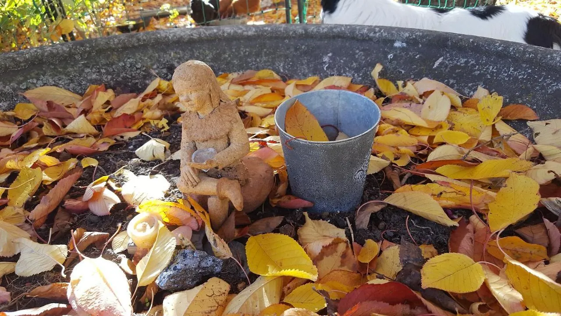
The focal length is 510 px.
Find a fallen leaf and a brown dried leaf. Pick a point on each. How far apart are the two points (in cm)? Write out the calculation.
Fallen leaf: pixel (486, 169), depth ≈ 55.5 cm
Brown dried leaf: pixel (54, 197), depth ≈ 58.2 cm
Gap in the image plane ≈ 48.4 cm
Depth gap = 58.2 - 55.5 = 2.7 cm
Total distance = sqrt(gap in the image plane^2 + depth gap^2) = sqrt(48.4^2 + 2.7^2) = 48.5 cm
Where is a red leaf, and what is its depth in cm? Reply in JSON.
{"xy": [381, 296], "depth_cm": 43.5}
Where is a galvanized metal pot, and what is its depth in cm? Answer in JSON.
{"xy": [331, 158], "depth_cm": 50.8}
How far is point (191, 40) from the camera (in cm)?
80.3
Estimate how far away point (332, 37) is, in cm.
77.7
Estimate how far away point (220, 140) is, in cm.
50.4
